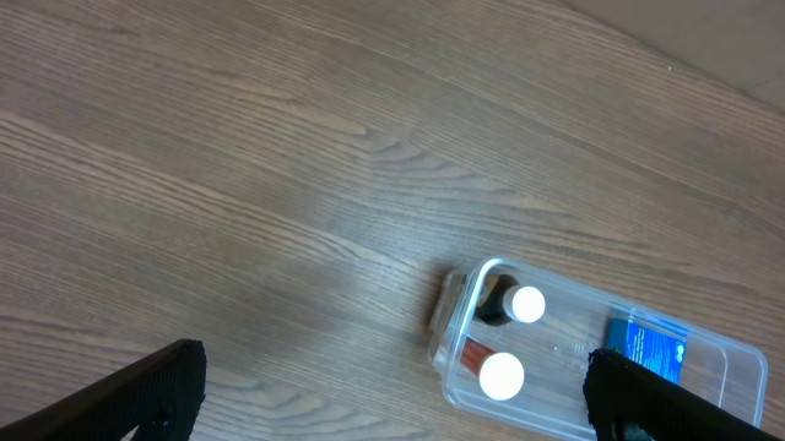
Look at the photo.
**Question:** Align with the container at (552, 343): left or right?
**Answer:** right

**Question:** What is the forward (approach-axis) distance from the jaw tips to the container at (552, 343) (cm)?
**Answer:** 27.6

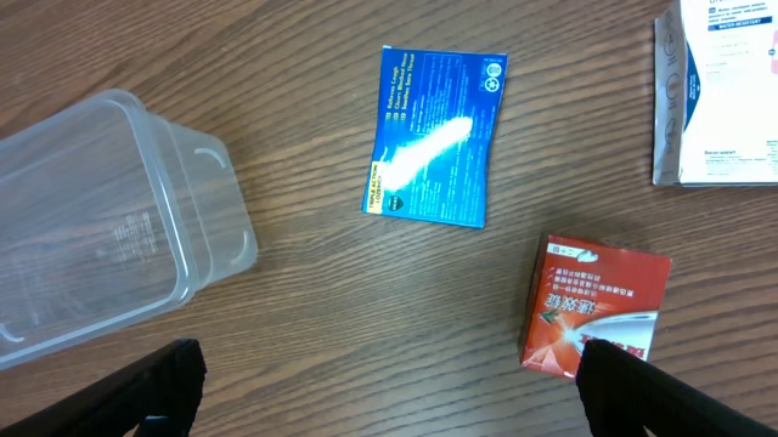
**Question:** Align with the container at (125, 223): left or right?
**Answer:** left

**Question:** What is the forward (approach-axis) distance from the jaw tips to the red box at (598, 284) (cm)?
**Answer:** 12.7

